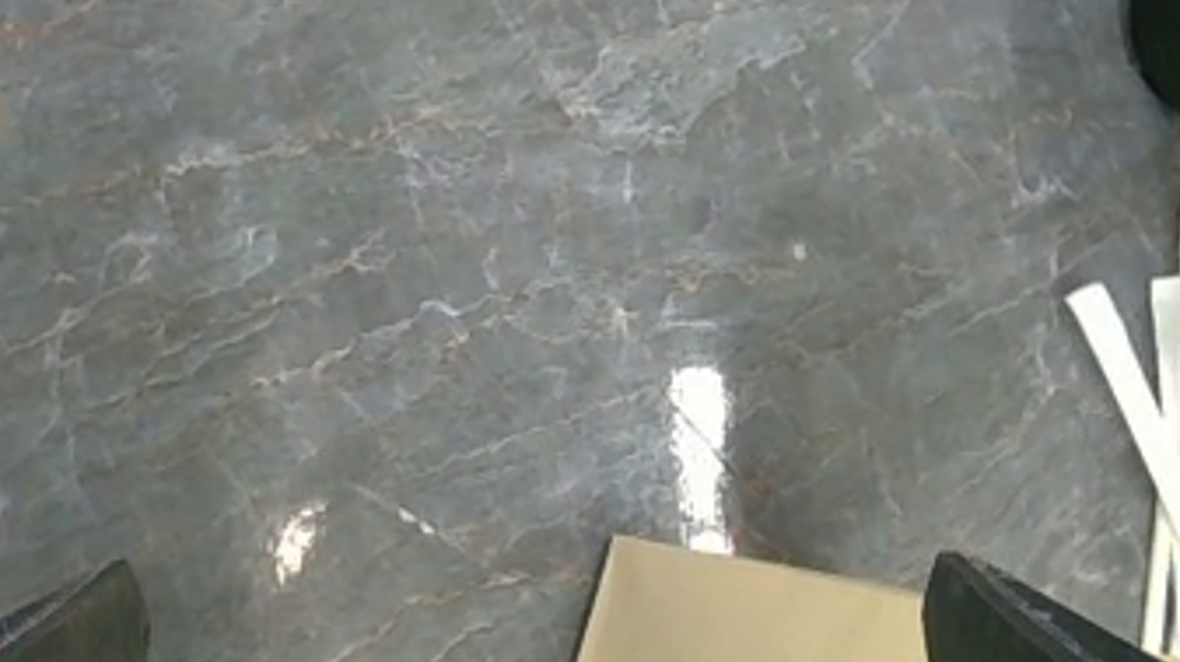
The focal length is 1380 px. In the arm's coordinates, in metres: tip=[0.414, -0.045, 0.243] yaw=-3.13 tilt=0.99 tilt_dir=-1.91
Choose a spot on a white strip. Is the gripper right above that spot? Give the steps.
White strip: at (1097, 313)
Spot straight below the gripper: (126, 514)
Error right in the image ≈ 0.365 m
Error up in the image ≈ 0.068 m
Image right, in the arm's axes = (cos(yaw), sin(yaw)) = (cos(-3.13), sin(-3.13)) = (-1.000, -0.012)
Image up, in the arm's axes = (-sin(yaw), cos(yaw)) = (0.012, -1.000)
Move = error right × image right + error up × image up = 0.365 × (-1.000, -0.012) + 0.068 × (0.012, -1.000) = (-0.364, -0.072) m
Goal = tip + move = (0.414, -0.045) + (-0.364, -0.072) = (0.050, -0.117) m
Distance to move = √((-0.364)² + (-0.072)²) = 0.371 m
Lined up (within 0.02 m)? 0.371 ≥ 0.02, so no
